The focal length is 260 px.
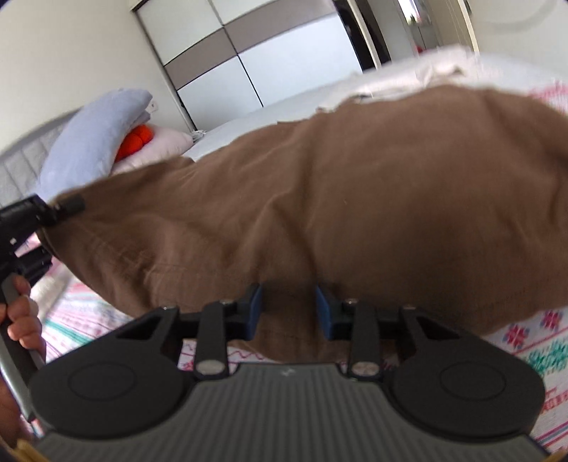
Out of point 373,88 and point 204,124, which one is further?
point 204,124

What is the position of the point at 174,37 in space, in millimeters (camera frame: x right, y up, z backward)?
(-999, 1707, -1705)

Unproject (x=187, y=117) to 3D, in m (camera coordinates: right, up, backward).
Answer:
(-0.949, 1.085, -2.215)

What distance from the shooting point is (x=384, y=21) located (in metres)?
2.33

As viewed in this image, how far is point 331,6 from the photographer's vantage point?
1349 millimetres

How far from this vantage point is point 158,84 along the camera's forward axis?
191.8cm

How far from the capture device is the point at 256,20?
5.001ft

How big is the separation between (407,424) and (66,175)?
1.14m

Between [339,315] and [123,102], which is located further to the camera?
[123,102]

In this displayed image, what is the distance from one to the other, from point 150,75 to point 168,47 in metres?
0.31

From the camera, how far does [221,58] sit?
5.838 ft

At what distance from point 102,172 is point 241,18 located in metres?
1.63

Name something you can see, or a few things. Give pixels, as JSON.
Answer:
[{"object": "brown garment", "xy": [355, 199]}, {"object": "pale garment", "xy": [437, 68]}, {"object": "patterned bedspread", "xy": [525, 341]}]

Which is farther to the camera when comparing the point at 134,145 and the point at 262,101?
the point at 262,101

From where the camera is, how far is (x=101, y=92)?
1.39m

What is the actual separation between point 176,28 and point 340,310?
2.58 m

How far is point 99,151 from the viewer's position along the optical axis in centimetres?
80.2

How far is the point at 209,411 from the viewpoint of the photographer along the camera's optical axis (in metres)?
0.04
